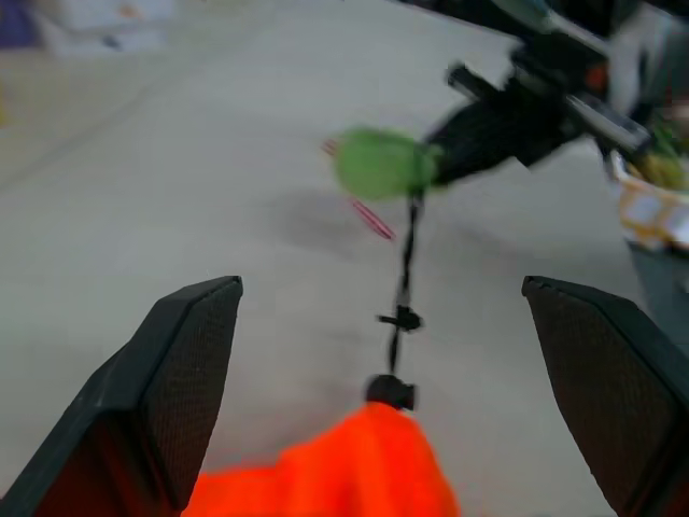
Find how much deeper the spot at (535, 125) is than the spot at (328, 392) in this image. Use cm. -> Looks like 3.6 cm.
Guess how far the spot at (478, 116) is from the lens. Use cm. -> I'd estimate 23.0 cm.
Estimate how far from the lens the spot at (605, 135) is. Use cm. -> Approximately 20.3 cm.
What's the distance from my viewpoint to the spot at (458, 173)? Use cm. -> Maybe 22.6 cm.
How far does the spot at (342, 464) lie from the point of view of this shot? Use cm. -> Approximately 15.1 cm.
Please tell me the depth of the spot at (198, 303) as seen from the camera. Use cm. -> Close to 7.7 cm.
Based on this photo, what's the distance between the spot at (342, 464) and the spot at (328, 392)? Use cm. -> 3.9 cm
